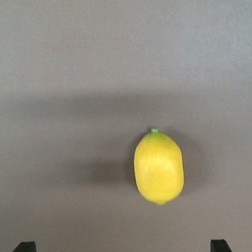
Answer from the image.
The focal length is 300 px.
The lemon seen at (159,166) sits 0.176 m from the gripper's fingertips.
